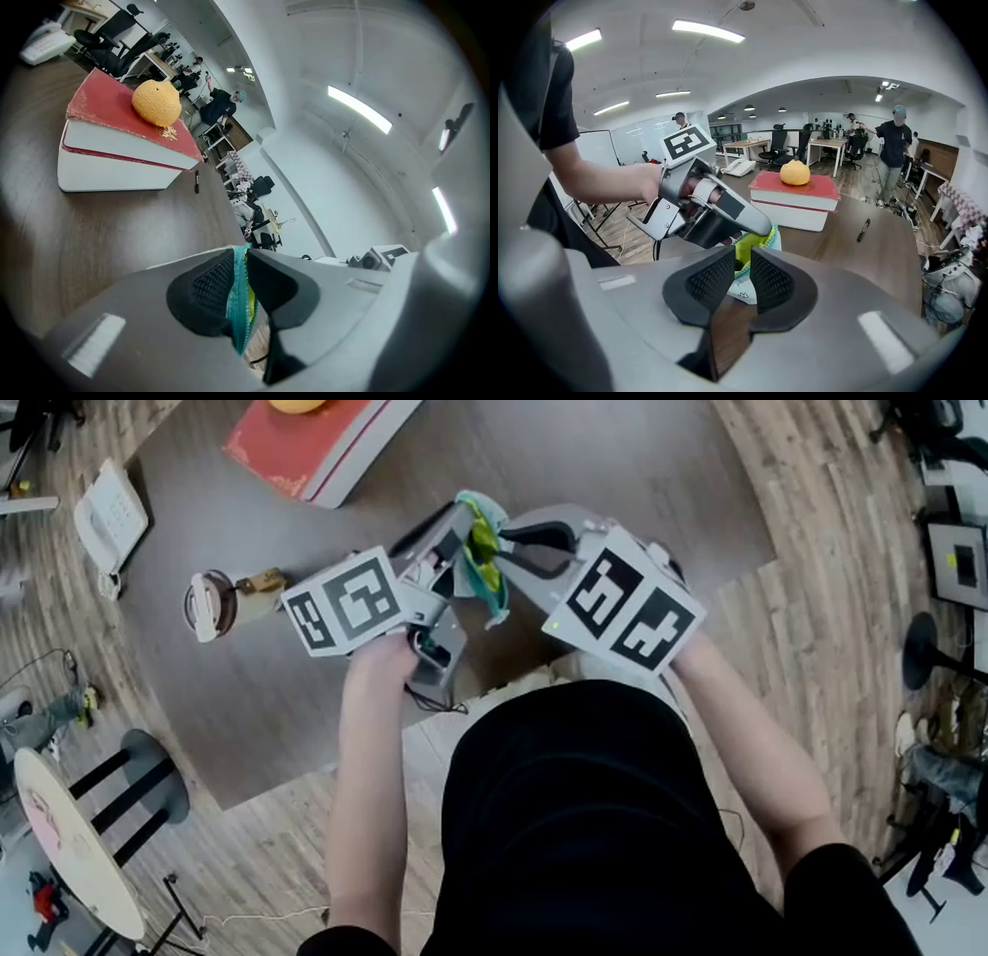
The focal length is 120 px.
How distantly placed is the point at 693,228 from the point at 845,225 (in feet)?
1.578

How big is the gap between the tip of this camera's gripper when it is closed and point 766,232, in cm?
4.8

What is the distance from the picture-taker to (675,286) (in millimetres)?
45

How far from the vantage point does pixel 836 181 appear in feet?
6.718

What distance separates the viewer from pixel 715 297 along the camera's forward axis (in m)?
0.073

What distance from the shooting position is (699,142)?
13.8cm

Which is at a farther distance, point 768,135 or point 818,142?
point 768,135

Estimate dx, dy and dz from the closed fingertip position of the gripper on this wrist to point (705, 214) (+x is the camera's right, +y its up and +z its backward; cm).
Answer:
(-5.0, 1.8, -6.3)

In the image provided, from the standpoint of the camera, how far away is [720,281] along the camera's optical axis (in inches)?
3.18

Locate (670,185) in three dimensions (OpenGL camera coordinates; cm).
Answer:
(-8.1, 0.7, -11.8)

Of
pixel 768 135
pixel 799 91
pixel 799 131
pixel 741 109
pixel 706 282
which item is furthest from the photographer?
pixel 741 109

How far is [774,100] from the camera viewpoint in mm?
4218

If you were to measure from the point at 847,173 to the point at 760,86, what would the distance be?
3.265 m

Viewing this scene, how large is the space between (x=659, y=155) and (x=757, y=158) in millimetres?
3930

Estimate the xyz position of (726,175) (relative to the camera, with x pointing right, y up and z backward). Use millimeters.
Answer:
(-123, 128, -897)

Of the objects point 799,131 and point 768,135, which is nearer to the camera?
point 799,131

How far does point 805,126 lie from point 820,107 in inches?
145.12

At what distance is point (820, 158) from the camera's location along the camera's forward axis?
10.672ft

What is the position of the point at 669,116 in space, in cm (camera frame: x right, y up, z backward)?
(-293.0, 308.4, -372.5)

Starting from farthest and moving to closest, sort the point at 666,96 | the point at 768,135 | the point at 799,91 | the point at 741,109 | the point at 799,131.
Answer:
1. the point at 741,109
2. the point at 799,91
3. the point at 666,96
4. the point at 768,135
5. the point at 799,131

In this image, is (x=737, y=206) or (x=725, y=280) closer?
(x=725, y=280)

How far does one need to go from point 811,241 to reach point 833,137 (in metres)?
4.655

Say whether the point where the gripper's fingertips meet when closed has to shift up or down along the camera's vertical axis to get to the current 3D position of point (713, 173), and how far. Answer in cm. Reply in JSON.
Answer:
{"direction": "up", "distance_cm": 7.8}

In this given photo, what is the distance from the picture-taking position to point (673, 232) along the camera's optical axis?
4.89 inches

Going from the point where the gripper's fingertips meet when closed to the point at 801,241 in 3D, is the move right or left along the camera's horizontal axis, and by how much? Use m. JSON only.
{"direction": "right", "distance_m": 0.191}

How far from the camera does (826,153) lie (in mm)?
3291

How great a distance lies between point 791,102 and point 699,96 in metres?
3.982
